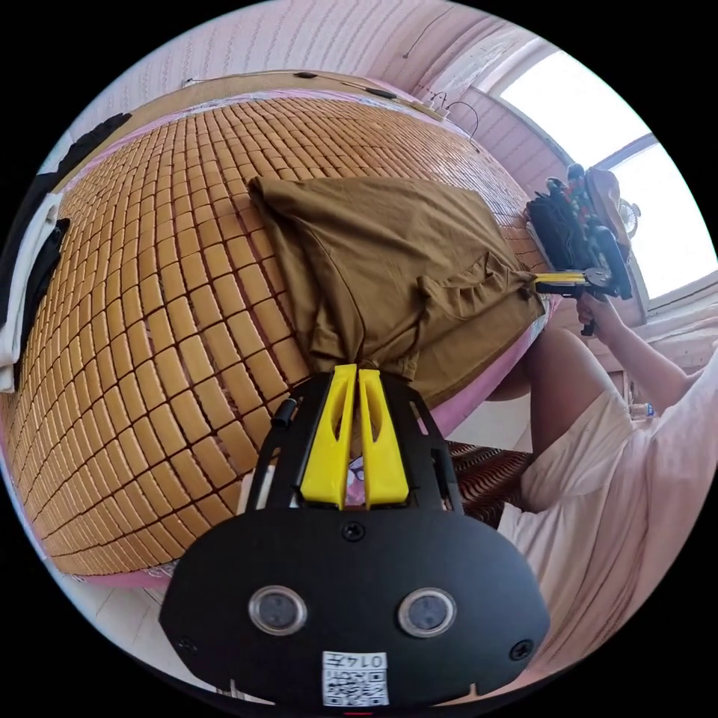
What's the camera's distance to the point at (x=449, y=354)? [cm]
25.6 centimeters
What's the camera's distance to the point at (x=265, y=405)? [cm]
17.5 centimeters
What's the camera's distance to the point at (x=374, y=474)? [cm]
6.6 centimeters
